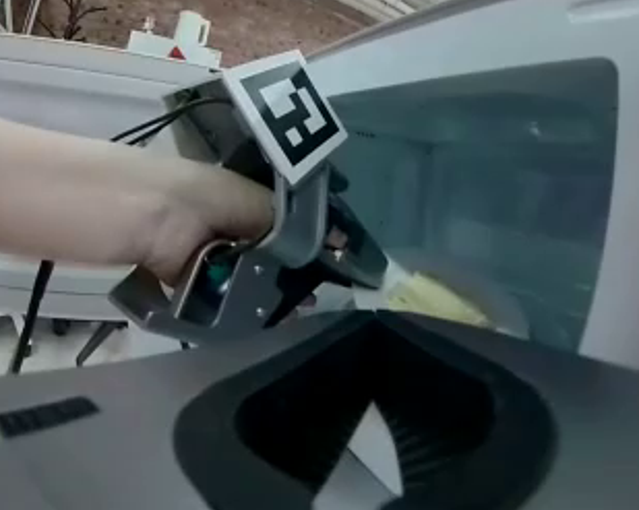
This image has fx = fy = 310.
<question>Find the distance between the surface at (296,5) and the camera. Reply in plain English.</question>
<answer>The distance between the lens and the surface at (296,5) is 204.6cm.</answer>
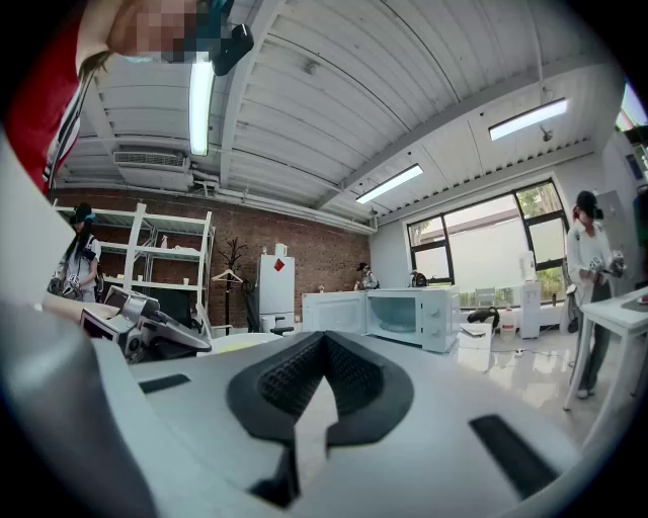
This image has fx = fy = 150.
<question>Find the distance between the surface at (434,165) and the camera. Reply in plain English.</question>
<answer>The distance between the lens and the surface at (434,165) is 190.8cm.</answer>
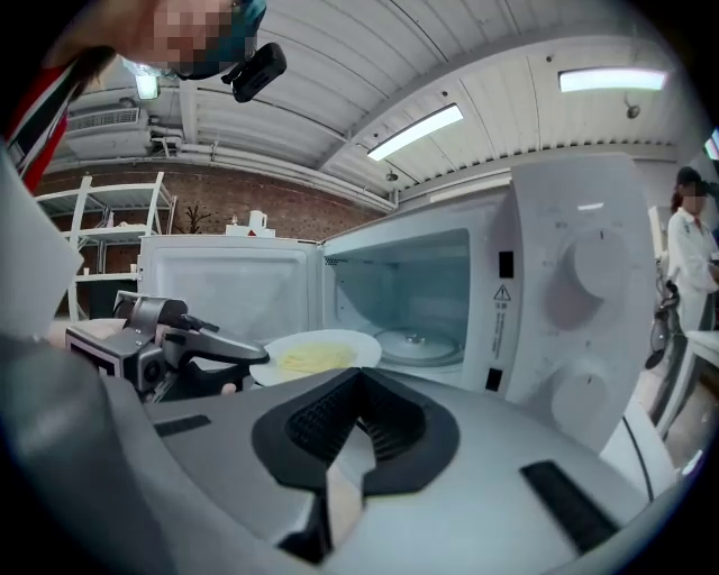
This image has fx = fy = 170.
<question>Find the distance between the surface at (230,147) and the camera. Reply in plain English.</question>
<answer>The distance between the lens and the surface at (230,147) is 160.6cm.</answer>
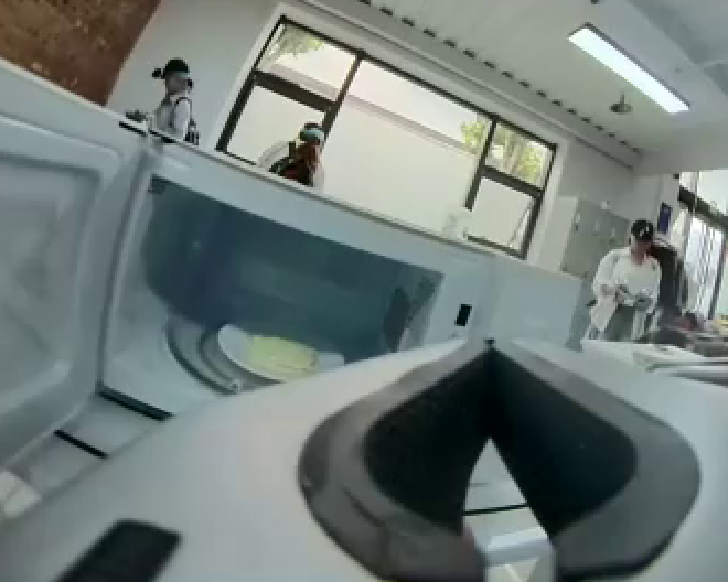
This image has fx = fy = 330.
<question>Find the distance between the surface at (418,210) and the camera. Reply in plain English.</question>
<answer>The distance between the lens and the surface at (418,210) is 322.3cm.</answer>
